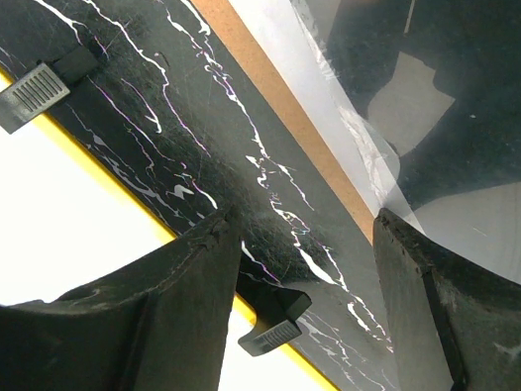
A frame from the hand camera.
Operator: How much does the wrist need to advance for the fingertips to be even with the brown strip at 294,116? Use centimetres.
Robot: Only counting the approach direction, the brown strip at 294,116 is forward of the fingertip plane by 1.5 centimetres.
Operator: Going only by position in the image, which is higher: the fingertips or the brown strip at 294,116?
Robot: The brown strip at 294,116 is higher in the image.
